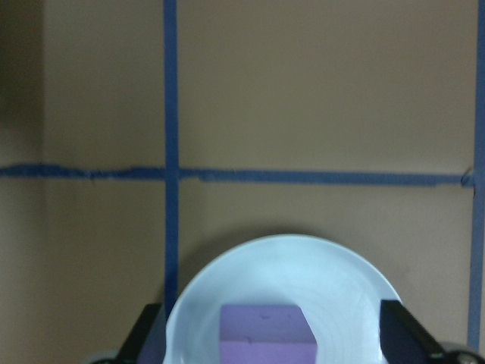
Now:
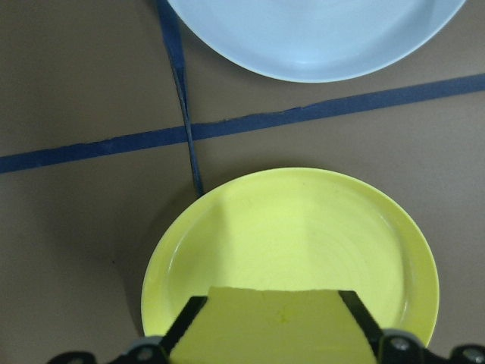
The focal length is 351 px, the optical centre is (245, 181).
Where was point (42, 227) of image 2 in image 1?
out of view
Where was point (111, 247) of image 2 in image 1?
out of view
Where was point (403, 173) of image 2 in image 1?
out of view
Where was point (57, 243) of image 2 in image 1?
out of view
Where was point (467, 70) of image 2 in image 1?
out of view
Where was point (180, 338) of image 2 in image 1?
on the gripper
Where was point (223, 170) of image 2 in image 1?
out of view
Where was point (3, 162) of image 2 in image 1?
out of view
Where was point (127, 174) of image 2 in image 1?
out of view
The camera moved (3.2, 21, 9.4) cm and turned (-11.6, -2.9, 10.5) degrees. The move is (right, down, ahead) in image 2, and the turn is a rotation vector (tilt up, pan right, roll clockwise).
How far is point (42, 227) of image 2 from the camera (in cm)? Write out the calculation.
In image 1: out of view, so can't triangulate
Depth by eye: about 23.4 cm
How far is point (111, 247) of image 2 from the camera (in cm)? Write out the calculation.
In image 1: out of view, so can't triangulate
Depth by eye: about 23.7 cm
